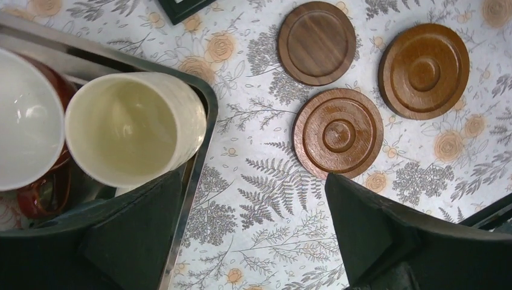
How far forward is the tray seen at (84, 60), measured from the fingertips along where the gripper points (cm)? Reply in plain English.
The fingertips would come level with the tray seen at (84, 60) after a forward move of 15.7 centimetres.
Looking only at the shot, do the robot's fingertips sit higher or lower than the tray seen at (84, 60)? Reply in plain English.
The robot's fingertips are lower in the shot.
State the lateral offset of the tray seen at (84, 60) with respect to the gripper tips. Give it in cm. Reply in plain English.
The lateral move that lines the hand up with the tray seen at (84, 60) is 17.7 centimetres to the left.
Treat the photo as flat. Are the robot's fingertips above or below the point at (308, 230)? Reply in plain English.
The robot's fingertips appear above the point at (308, 230) in the photo.
